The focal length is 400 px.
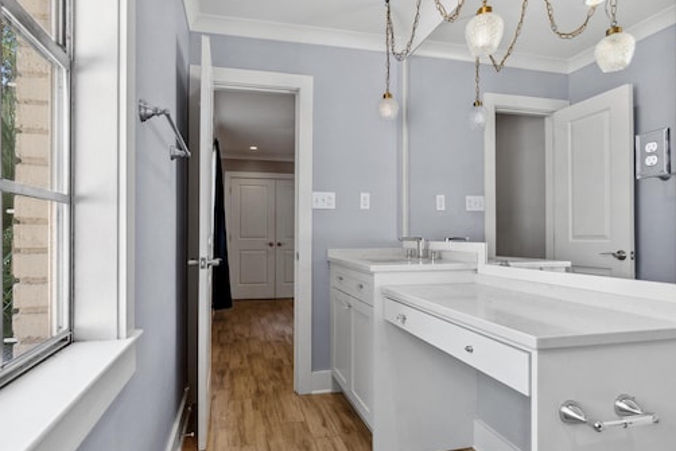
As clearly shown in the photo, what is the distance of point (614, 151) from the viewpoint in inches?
48.1

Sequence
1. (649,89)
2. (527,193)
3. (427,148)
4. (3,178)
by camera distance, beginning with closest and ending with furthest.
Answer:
(3,178) < (649,89) < (527,193) < (427,148)

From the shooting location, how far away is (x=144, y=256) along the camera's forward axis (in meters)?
1.14

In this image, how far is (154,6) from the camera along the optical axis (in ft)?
4.23

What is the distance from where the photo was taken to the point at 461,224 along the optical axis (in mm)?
2150

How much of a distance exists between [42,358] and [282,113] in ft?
12.5

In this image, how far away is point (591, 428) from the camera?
93cm

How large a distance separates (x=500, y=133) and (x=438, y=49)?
2.52ft

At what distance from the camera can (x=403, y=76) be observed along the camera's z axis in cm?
260

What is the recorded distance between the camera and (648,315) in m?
1.10

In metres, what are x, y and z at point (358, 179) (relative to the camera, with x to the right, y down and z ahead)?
(0.13, -0.29, 2.60)

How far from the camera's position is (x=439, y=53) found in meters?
2.31

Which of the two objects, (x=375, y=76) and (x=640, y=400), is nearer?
(x=640, y=400)

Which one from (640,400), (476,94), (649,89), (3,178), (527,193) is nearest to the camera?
(3,178)

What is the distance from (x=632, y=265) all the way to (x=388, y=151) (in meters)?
1.67

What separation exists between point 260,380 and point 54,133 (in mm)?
2218

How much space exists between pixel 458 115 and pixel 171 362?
184 centimetres

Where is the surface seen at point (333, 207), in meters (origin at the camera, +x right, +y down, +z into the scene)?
(-0.03, -0.11, 2.55)

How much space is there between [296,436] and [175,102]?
1.69 meters

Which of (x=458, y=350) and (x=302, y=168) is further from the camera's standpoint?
(x=302, y=168)

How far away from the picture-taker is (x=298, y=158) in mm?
2514

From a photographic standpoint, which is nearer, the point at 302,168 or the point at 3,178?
the point at 3,178

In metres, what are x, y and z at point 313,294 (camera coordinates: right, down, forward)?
(-0.16, 0.44, 2.49)
